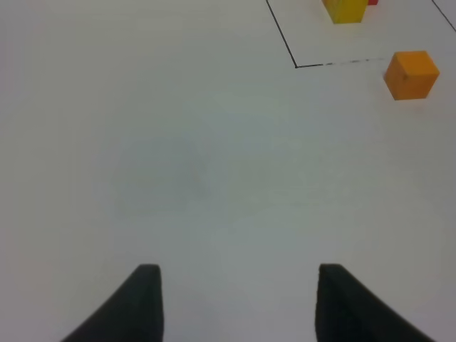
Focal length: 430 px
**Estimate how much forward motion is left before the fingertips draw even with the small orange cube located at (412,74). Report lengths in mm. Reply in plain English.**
Along the gripper's pointing direction, the small orange cube located at (412,74) lies ahead of the fingertips by 395 mm.

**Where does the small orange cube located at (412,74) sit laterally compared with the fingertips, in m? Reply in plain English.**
The sideways correction needed to align the end effector with the small orange cube located at (412,74) is 0.203 m right.

